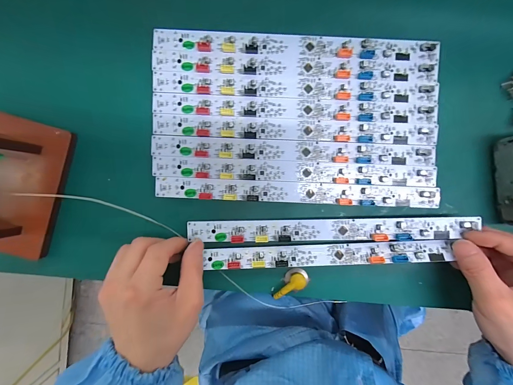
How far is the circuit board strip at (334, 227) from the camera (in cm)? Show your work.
Edge pixels: (186, 233), (480, 227)
Real size ≈ 29.7 cm
Size in pixels = sqrt((480 - 186)^2 + (233 - 227)^2) = 294 px
Focal length ≈ 250 px
Depth = focal length * real size / size in pixels = 250 * 29.7 / 294 = 25.3 cm
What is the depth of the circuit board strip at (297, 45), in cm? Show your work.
Edge pixels: (152, 40), (438, 52)
Real size ≈ 29.0 cm
Size in pixels = sqrt((438 - 152)^2 + (52 - 40)^2) = 286 px
Depth = focal length * real size / size in pixels = 250 * 29.0 / 286 = 25.3 cm
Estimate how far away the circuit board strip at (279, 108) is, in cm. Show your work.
Edge pixels: (153, 102), (437, 113)
Real size ≈ 29.0 cm
Size in pixels = sqrt((437 - 153)^2 + (113 - 102)^2) = 284 px
Depth = focal length * real size / size in pixels = 250 * 29.0 / 284 = 25.5 cm
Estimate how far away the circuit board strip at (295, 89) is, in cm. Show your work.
Edge pixels: (153, 82), (439, 91)
Real size ≈ 29.1 cm
Size in pixels = sqrt((439 - 153)^2 + (91 - 82)^2) = 286 px
Depth = focal length * real size / size in pixels = 250 * 29.1 / 286 = 25.4 cm
